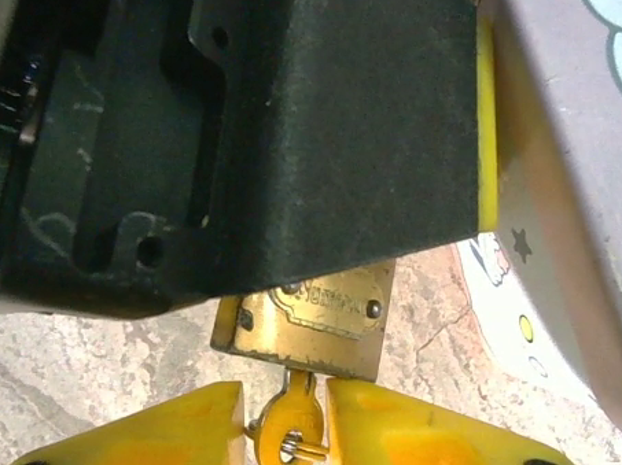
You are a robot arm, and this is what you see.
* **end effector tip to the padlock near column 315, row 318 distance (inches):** 0.8
